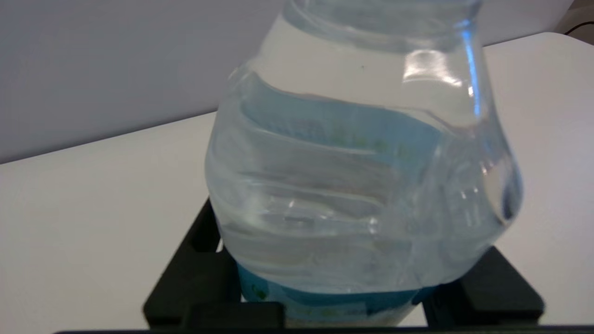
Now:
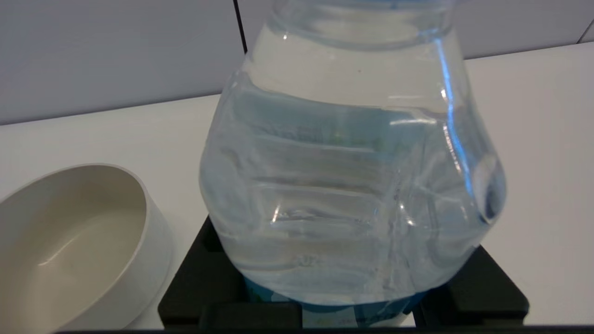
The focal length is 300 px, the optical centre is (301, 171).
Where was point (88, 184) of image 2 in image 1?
out of view
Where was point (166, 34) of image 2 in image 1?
out of view
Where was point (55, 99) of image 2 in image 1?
out of view
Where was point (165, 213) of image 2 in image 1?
out of view
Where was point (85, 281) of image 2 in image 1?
out of view
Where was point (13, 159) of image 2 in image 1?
out of view
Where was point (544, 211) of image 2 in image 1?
out of view
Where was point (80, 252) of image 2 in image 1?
out of view
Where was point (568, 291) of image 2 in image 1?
out of view
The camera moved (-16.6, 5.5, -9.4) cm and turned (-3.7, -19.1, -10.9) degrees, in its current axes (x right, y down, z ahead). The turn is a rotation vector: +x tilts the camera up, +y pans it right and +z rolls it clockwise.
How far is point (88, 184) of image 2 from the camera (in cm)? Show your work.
Match in image 1: out of view, so can't triangulate
Estimated depth ≈ 22.7 cm
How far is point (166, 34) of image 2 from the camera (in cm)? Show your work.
Match in image 1: out of view, so can't triangulate
Estimated depth ≈ 30.2 cm
